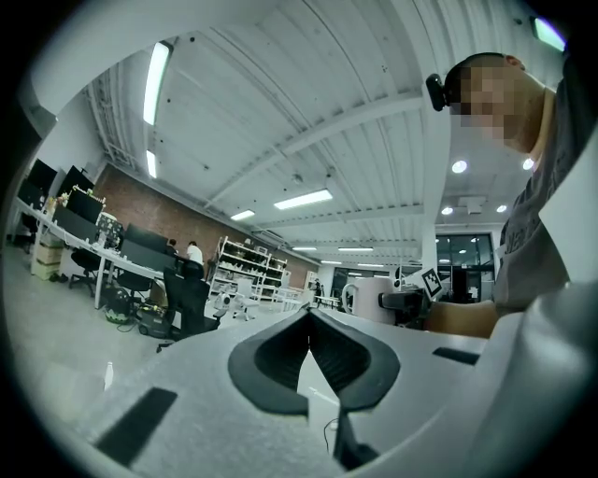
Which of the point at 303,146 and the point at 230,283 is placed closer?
the point at 303,146

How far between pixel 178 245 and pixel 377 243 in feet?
20.757

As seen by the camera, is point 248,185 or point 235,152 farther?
point 248,185

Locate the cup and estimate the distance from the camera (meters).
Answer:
[365,300], 0.238 meters

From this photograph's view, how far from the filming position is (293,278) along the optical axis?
5.156 m

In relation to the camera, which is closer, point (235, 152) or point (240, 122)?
point (240, 122)

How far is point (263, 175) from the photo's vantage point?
251.6 cm

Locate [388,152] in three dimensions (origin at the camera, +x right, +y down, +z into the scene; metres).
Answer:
(1.097, -1.121, 1.489)

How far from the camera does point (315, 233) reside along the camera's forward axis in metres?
4.596

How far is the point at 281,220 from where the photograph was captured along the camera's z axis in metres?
4.400

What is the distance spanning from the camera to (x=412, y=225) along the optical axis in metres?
2.850

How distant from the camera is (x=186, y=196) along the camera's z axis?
3.783 m

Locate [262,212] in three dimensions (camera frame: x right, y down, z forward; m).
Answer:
(-1.220, -0.811, 4.086)

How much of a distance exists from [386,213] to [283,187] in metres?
2.132

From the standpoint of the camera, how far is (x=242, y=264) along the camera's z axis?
4597 millimetres

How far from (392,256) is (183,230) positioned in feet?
23.158

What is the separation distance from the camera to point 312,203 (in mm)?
3137

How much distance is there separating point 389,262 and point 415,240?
119.6cm
